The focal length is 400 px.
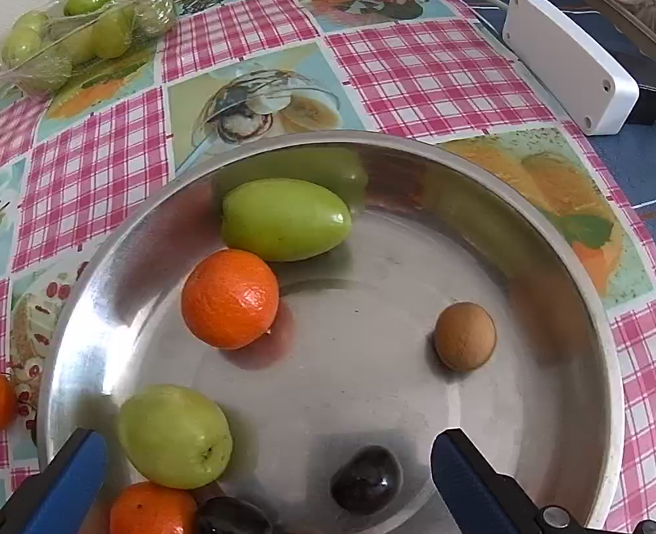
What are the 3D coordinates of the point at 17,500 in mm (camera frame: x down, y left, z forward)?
(48, 64, 54)

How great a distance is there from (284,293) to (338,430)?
6.6 centimetres

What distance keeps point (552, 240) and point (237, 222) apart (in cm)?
13.0

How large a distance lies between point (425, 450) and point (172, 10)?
385 mm

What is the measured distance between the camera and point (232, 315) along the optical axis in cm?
14.5

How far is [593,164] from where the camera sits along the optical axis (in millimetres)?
205

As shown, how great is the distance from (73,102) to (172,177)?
0.17 m

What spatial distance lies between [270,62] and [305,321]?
0.640 ft

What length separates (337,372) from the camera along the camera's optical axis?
0.538 feet

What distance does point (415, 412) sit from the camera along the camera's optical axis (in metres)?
0.15

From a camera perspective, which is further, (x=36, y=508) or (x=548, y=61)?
(x=548, y=61)

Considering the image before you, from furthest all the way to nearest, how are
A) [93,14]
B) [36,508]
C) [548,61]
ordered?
[93,14], [548,61], [36,508]

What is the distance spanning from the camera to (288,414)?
6.19 inches

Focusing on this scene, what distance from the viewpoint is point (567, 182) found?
0.20m

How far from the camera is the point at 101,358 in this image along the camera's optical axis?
0.16 meters

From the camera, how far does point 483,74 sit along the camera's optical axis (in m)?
0.24

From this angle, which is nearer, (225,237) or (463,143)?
(225,237)

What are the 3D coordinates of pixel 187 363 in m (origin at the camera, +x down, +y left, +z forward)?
(0.043, 0.063, 0.170)

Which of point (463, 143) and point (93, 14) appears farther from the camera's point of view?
point (93, 14)

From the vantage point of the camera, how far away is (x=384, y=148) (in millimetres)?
174

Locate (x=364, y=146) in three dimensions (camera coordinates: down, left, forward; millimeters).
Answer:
(-54, -17, 176)

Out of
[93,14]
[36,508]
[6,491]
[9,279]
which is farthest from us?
[93,14]

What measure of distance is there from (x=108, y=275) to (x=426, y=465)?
16.1cm
